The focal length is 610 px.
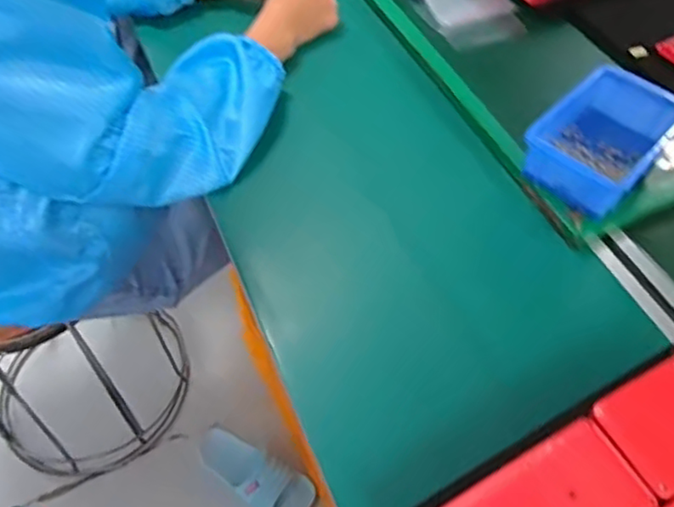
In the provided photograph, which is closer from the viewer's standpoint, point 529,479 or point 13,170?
point 529,479

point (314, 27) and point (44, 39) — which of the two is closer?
point (44, 39)

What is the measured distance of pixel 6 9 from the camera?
1.370 ft

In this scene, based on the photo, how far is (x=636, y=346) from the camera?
0.485 m

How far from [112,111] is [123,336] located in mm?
865

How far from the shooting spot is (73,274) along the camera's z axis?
0.685 m

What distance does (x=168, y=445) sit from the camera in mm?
1235

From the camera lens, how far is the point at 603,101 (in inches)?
24.02

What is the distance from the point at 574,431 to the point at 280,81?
1.458 ft

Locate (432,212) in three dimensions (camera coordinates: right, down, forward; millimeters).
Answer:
(95, -42, 607)

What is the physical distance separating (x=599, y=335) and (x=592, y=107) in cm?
24.9

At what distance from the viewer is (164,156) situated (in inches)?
22.22

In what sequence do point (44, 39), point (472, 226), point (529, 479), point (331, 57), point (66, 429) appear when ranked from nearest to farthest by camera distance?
point (529, 479) → point (44, 39) → point (472, 226) → point (331, 57) → point (66, 429)

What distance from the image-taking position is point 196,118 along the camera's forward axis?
57.0 centimetres

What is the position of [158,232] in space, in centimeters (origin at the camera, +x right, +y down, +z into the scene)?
(-22.5, -2.8, 77.4)

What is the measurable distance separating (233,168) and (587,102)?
0.367 meters

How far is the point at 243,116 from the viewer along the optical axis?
607mm

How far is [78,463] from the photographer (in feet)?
3.922

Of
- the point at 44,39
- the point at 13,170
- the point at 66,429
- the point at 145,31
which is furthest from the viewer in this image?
the point at 66,429

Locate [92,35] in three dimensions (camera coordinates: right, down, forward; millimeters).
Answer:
(-189, -169, 464)

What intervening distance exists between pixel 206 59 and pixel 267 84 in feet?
0.225

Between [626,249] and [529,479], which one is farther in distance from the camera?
[626,249]

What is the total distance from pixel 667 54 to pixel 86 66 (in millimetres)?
615
